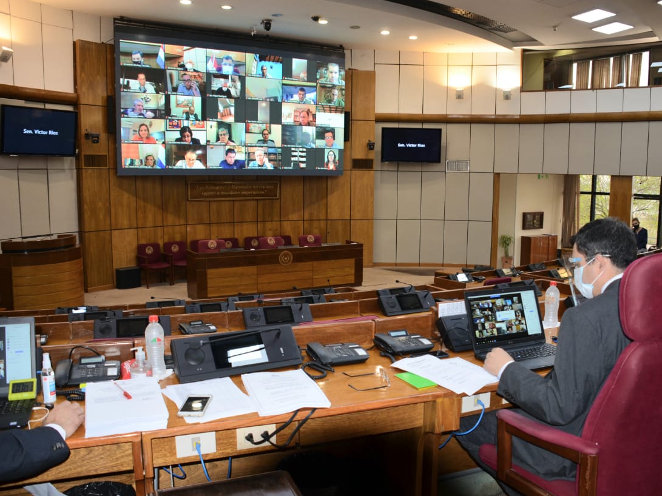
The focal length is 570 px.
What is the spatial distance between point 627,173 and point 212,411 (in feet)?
33.5

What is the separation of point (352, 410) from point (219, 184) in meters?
8.38

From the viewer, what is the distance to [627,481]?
183 cm

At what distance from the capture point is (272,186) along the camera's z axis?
1067 cm

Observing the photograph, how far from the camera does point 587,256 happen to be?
2232 millimetres

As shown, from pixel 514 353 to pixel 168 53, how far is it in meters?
7.78

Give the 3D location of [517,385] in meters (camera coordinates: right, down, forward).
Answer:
(0.72, 0.53, 2.17)

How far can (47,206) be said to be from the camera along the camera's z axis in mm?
8696

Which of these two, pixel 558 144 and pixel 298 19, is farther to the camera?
pixel 558 144

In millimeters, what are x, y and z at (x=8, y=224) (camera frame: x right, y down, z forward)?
(-4572, -331, 8245)

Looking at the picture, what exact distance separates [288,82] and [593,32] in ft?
16.7

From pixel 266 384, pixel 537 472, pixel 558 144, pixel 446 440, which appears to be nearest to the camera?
pixel 537 472

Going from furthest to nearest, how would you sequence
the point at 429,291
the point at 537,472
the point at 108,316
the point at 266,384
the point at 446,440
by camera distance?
the point at 429,291, the point at 108,316, the point at 446,440, the point at 266,384, the point at 537,472

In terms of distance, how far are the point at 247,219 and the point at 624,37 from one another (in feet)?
23.7

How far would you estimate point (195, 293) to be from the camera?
28.0ft

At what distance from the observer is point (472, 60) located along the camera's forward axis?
11.1 meters

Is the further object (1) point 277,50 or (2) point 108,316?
(1) point 277,50

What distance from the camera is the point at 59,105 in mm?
8732

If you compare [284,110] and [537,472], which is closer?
[537,472]

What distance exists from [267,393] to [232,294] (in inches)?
252

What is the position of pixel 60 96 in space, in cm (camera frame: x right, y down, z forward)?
(-397, -224, 854)

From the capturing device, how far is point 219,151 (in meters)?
9.44

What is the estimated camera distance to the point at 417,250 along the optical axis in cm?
1158
